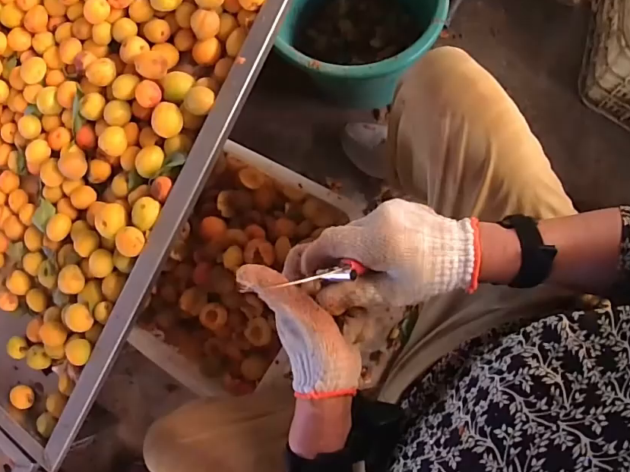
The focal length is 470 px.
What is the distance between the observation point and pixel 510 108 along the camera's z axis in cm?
42.9

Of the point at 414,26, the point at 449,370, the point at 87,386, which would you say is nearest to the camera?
the point at 449,370

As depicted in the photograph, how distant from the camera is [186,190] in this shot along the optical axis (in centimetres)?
48.9

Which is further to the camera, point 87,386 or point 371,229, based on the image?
point 87,386

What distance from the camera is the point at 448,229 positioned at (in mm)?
371

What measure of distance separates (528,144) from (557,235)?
0.369ft

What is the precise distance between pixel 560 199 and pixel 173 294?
557mm

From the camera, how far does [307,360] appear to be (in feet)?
1.165

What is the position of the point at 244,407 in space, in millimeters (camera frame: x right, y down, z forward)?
(-80, 223, 573)

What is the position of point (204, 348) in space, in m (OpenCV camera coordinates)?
(-0.166, 0.178, 0.704)

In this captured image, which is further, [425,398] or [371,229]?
[425,398]

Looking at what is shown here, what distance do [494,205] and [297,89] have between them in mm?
575

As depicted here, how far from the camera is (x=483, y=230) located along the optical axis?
1.218 feet

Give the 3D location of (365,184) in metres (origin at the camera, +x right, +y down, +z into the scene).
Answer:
(0.099, -0.098, 0.906)

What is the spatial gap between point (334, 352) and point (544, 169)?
290mm

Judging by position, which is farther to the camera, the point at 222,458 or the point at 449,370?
the point at 222,458

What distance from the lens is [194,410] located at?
55.1 centimetres

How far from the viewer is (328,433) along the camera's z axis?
363 millimetres

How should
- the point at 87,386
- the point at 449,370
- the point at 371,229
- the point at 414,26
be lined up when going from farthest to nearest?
the point at 414,26 → the point at 87,386 → the point at 449,370 → the point at 371,229

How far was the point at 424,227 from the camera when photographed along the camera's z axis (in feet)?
1.191

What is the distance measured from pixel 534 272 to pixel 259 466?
361mm

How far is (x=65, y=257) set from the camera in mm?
517

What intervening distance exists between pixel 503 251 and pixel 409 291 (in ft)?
0.278
